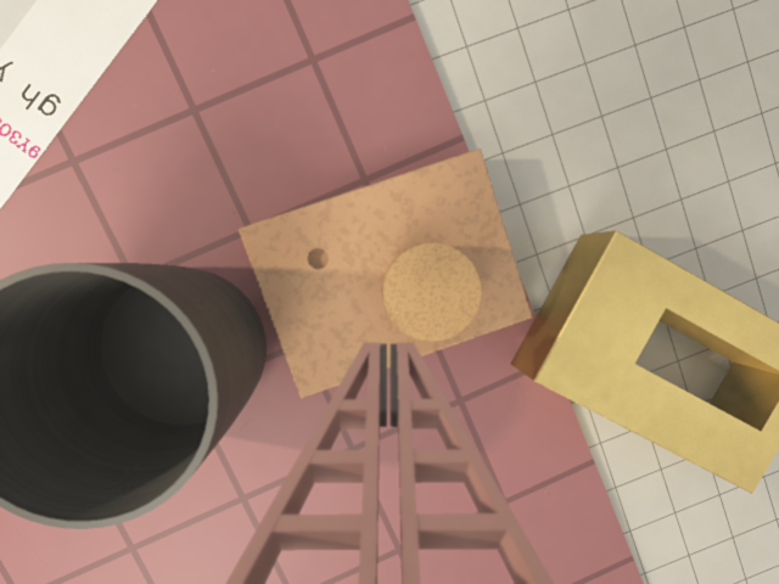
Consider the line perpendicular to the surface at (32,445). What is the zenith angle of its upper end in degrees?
90 deg.

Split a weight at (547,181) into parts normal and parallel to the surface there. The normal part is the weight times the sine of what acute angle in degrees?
90 deg.

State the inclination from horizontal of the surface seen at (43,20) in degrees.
0 deg.

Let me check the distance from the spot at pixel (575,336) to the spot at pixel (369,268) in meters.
0.08 m.

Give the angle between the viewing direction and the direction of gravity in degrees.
6 deg.

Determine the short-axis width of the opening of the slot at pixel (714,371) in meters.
0.02 m.

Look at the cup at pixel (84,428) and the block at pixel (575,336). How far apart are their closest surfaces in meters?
0.10 m.

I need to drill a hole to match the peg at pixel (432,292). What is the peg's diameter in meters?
0.03 m.

